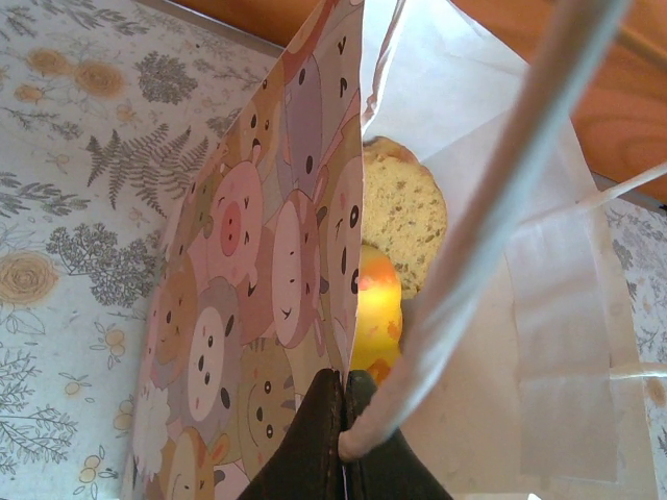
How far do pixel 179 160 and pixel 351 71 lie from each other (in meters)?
0.307

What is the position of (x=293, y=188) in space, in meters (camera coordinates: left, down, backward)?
(0.014, -0.021, -0.138)

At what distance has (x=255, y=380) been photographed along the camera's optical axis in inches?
5.44

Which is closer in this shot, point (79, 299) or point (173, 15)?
point (79, 299)

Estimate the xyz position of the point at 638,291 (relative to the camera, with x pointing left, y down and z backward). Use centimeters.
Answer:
(-47.8, 6.6, -63.1)

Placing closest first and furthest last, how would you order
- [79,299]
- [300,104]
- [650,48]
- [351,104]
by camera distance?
1. [351,104]
2. [300,104]
3. [79,299]
4. [650,48]

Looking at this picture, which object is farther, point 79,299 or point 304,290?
point 79,299

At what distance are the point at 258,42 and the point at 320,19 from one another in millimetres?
397

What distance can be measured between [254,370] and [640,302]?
2.292 ft

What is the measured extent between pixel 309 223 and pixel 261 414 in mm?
64

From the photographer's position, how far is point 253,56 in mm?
461

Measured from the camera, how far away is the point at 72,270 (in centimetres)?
30.9

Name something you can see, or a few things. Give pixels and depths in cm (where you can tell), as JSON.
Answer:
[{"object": "croissant", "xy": [377, 313], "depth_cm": 20.0}, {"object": "bun", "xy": [401, 214]}, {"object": "white cord handle", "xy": [490, 208]}]

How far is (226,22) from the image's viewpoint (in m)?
0.482

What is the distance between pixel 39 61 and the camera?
0.352 m

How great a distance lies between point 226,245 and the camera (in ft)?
0.601

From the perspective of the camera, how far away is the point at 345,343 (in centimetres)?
9.6

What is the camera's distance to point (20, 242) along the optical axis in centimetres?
30.0
